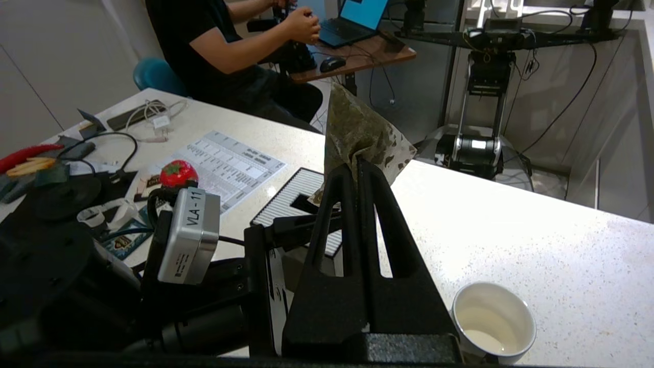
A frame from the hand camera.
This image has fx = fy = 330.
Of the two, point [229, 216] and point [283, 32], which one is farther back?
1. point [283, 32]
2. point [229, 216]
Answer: 1
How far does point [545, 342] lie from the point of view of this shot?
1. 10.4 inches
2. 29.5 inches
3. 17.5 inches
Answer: 3
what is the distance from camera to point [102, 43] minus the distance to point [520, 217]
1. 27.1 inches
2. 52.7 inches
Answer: 2
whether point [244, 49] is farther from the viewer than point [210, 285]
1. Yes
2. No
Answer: 1
